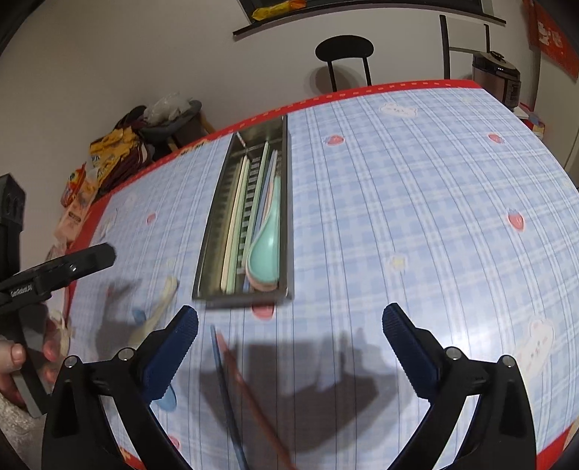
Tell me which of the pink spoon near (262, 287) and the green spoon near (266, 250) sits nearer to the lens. pink spoon
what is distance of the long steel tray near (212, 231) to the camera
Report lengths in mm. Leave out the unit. 247
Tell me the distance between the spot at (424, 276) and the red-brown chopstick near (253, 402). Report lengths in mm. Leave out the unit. 195
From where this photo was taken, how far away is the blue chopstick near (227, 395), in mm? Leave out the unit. 176
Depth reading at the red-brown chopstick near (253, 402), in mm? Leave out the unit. 166
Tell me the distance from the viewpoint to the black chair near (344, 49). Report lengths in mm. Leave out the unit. 697
